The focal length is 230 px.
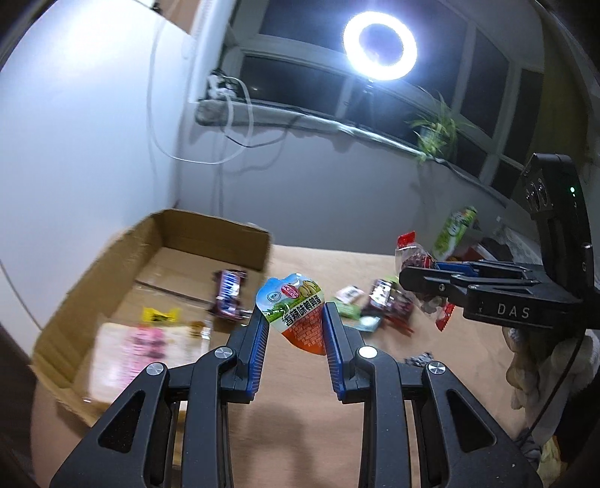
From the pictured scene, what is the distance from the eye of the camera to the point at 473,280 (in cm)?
11.1

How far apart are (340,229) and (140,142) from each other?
699mm

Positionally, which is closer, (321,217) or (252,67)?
(321,217)

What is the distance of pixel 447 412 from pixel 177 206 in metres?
0.816

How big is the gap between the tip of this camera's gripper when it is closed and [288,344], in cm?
11.8

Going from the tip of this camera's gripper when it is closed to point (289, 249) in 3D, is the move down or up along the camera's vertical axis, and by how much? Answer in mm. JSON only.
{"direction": "up", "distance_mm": 34}

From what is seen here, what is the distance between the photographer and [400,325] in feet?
0.899

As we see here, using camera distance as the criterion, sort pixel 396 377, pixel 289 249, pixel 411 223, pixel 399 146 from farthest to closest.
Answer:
pixel 411 223, pixel 399 146, pixel 289 249, pixel 396 377

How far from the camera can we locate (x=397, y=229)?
883 mm

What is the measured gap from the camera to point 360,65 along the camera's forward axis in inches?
22.27

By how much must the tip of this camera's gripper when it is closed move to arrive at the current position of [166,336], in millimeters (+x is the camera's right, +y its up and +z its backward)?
(-106, -37, -28)

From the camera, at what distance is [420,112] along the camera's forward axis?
1.266 metres

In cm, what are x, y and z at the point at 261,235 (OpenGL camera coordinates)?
(-4.1, 1.7, -27.7)

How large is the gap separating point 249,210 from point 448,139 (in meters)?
0.769

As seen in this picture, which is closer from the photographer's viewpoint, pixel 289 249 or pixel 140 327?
pixel 140 327

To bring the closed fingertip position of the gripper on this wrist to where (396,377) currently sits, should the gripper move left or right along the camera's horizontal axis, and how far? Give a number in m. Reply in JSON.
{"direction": "right", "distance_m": 0.033}

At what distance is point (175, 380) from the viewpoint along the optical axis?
6.3 centimetres

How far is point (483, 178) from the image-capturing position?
159.7 cm

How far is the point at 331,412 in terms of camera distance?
0.172 metres

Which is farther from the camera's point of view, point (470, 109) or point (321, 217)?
point (470, 109)

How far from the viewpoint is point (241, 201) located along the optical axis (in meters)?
0.730

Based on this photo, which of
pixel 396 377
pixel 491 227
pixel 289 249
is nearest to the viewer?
pixel 396 377

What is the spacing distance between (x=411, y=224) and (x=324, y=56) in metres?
1.101

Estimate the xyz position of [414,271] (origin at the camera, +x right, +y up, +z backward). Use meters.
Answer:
(0.091, -0.017, -0.160)

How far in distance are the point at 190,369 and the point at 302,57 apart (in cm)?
150.6

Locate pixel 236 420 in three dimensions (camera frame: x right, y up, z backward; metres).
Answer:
(-0.050, -0.143, -0.149)

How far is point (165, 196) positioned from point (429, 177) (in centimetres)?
91.8
